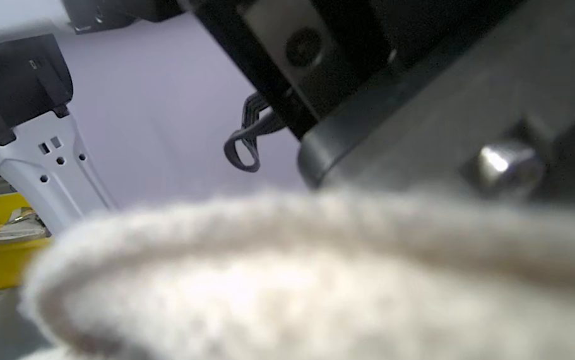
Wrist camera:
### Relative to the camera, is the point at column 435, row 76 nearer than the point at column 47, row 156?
yes

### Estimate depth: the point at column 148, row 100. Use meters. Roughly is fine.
0.66

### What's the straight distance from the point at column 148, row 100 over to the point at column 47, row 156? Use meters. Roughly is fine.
0.34

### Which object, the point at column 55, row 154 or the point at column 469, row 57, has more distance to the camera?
point at column 55, row 154

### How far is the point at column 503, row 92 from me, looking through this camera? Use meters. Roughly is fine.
0.06

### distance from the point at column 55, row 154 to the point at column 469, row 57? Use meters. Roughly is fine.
0.35

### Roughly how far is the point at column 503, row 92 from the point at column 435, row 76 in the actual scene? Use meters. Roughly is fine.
0.01

